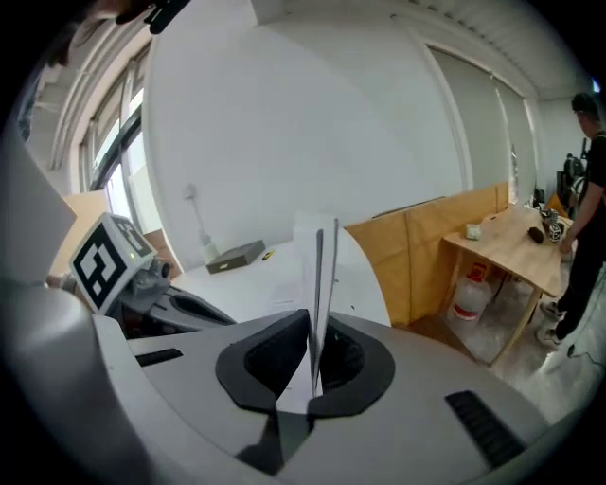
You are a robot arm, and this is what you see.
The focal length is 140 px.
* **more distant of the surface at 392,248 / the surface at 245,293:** The surface at 392,248
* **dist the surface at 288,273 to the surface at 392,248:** 66.5 cm
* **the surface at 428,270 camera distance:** 81.2 cm
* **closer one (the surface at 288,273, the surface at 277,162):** The surface at 288,273
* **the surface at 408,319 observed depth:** 90.4 cm
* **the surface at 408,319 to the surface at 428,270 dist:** 42.6 cm
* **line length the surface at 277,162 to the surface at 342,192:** 38.7 cm
